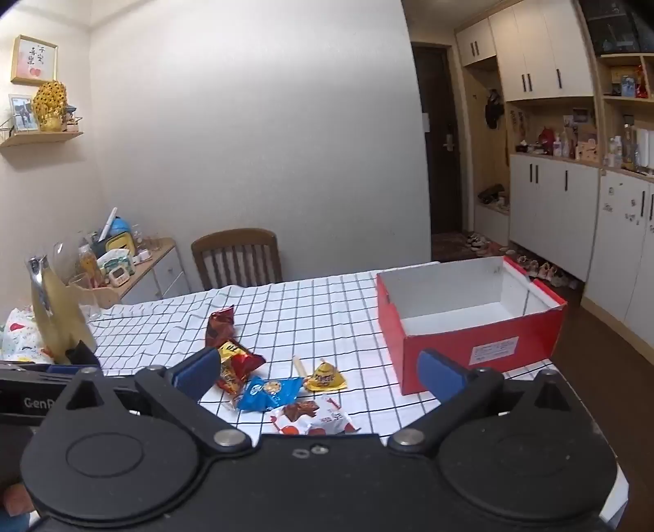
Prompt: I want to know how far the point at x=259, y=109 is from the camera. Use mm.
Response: The depth is 1193 millimetres.

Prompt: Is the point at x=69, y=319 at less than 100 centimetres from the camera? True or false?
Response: True.

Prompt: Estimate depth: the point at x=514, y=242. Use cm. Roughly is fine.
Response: Roughly 233 centimetres from the viewpoint.

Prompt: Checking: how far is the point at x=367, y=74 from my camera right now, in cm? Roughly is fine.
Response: 116 centimetres.

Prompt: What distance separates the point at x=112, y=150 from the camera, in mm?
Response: The depth is 1159 millimetres.

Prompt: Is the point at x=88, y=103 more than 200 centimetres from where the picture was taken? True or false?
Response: False.

